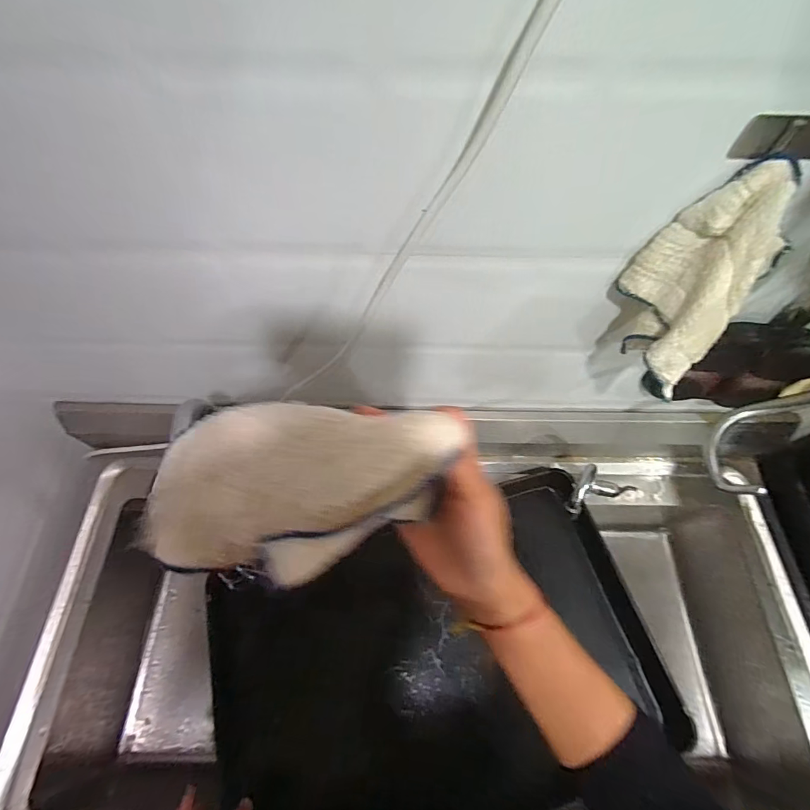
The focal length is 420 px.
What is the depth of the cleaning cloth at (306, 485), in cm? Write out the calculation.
Opposite edges: (152, 487), (430, 504)
Physical size: about 19.1 cm
Size in pixels = sqrt((430 - 152)^2 + (504 - 487)^2) = 279 px
Depth = focal length * physical size / size in pixels = 420 * 19.1 / 279 = 28.8 cm
